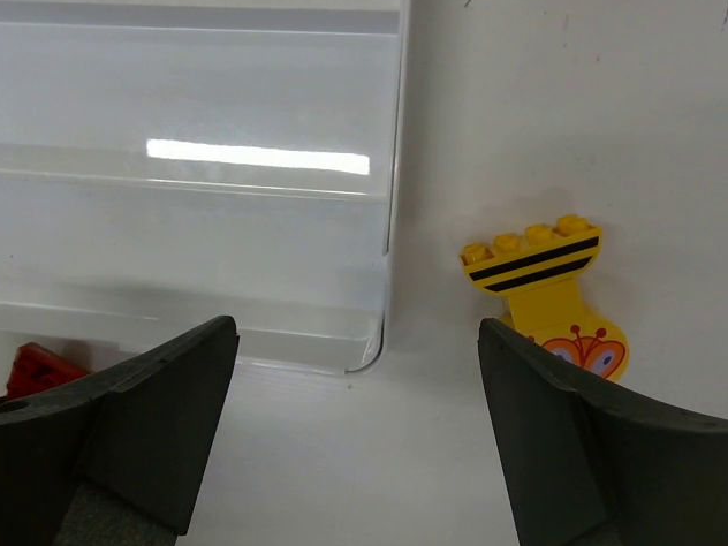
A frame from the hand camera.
**Do you think the spot at 308,180 or the spot at 319,441 is closer to the camera?
A. the spot at 319,441
B. the spot at 308,180**
B. the spot at 308,180

**Need to know the nearer one: the spot at 40,241 or the spot at 536,509.
A. the spot at 40,241
B. the spot at 536,509**
B. the spot at 536,509

**Taking the spot at 571,372 as the reference, how far behind it is the spot at 242,281 in depth?
A. 54.9 cm
B. 102.1 cm
C. 15.9 cm
D. 29.5 cm**
C. 15.9 cm

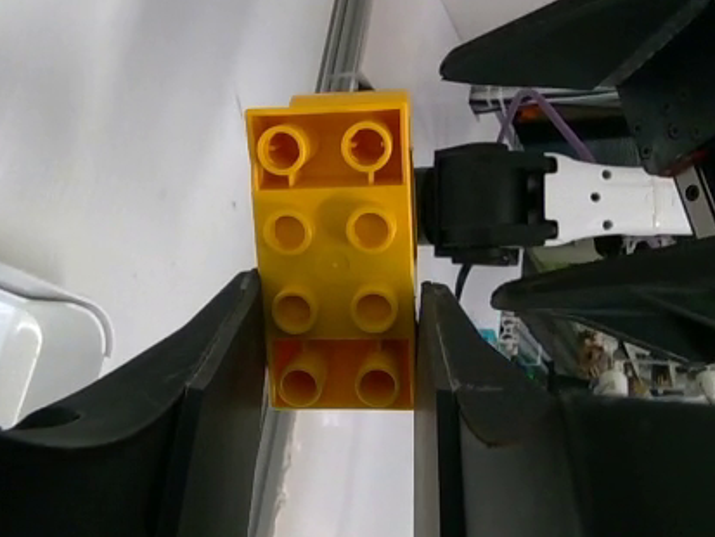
**Do you think the spot at 449,484 or the spot at 277,16 is closer to the camera?
A. the spot at 449,484
B. the spot at 277,16**
A. the spot at 449,484

**Need to know the nearer one: the spot at 463,238 or the spot at 222,64.
A. the spot at 463,238
B. the spot at 222,64**
B. the spot at 222,64

**Taking the spot at 348,103 as the reference, how far behind it is the spot at 87,23 in depth?
A. 39.9 cm
B. 18.2 cm**
B. 18.2 cm

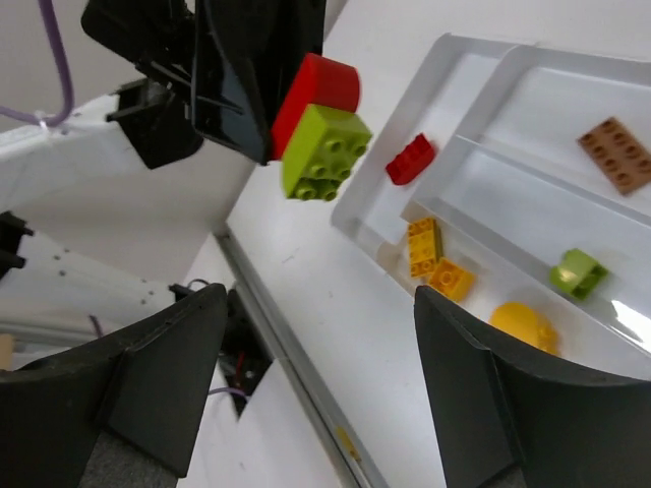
**Do you think the spot at 557,85 or the spot at 300,318 is closer to the camera?
A. the spot at 300,318
B. the spot at 557,85**
B. the spot at 557,85

**Need to know the nearer one: the spot at 224,222 or the spot at 494,169.
A. the spot at 224,222
B. the spot at 494,169**
B. the spot at 494,169

**Taking the spot at 83,422 as the reference, how far behind it is the spot at 395,464 in depth?
A. 32.6 cm
B. 54.4 cm**
A. 32.6 cm

